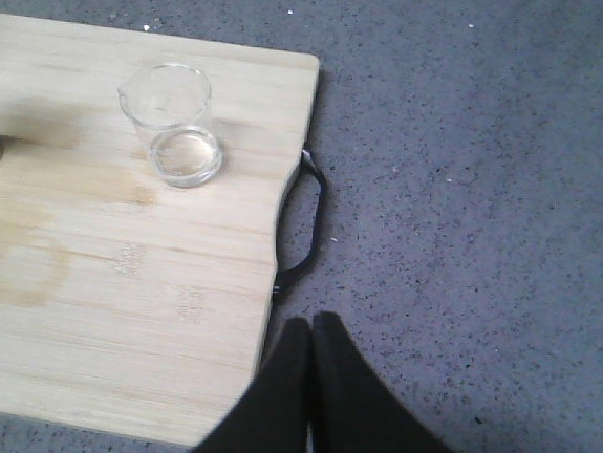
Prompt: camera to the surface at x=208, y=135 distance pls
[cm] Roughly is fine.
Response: 31

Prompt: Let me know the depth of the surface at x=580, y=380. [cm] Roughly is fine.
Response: 28

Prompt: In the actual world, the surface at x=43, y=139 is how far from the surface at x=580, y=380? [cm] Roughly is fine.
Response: 36

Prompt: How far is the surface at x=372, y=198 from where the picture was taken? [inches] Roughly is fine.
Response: 14

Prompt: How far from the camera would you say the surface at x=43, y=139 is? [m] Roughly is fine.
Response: 0.34

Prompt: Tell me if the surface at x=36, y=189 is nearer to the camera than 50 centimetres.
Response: Yes.

